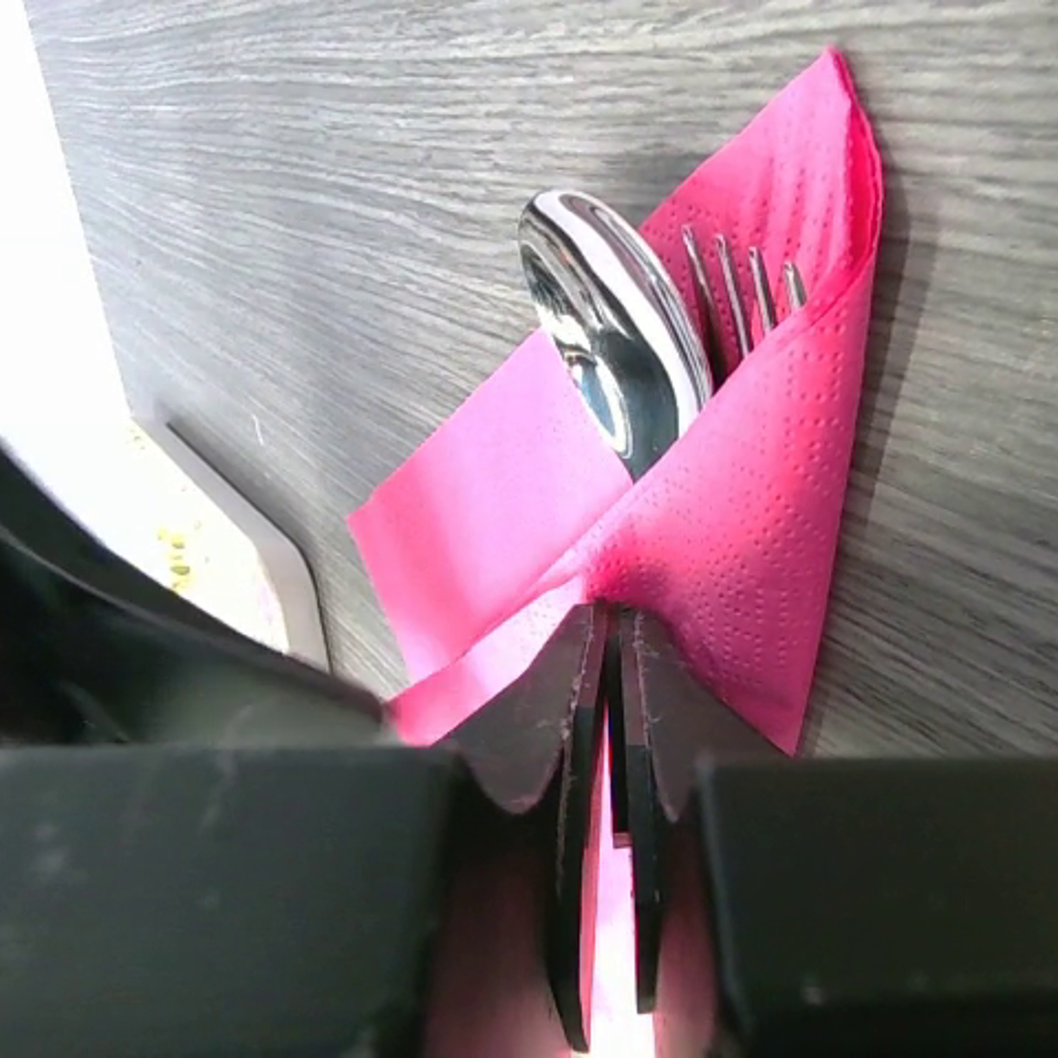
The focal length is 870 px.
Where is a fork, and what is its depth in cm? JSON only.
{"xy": [710, 320], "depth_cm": 12.1}
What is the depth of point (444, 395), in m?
0.193
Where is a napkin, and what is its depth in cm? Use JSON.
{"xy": [510, 523], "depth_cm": 18.3}
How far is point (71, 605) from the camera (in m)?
0.195
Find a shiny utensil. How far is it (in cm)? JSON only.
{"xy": [613, 314], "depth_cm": 11.5}
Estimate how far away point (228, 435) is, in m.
0.342
